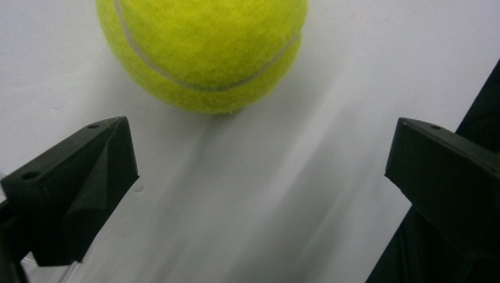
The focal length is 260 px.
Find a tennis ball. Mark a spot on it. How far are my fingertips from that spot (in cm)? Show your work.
Where the fingertips would meet: at (261, 130), depth ≈ 10.8 cm
Tennis ball: at (205, 51), depth ≈ 6.4 cm
Ahead = object depth − fingertip depth = 6.4 − 10.8 = -4.4 cm
Right of the fingertips ≈ -1.6 cm
Down from the fingertips ≈ -1.8 cm
Total distance = √(ahead² + right² + down²) = √((-4.4)² + (-1.6)² + (-1.8)²) = 5.0 cm
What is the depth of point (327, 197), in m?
0.120
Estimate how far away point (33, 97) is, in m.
0.121
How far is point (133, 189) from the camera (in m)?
0.120
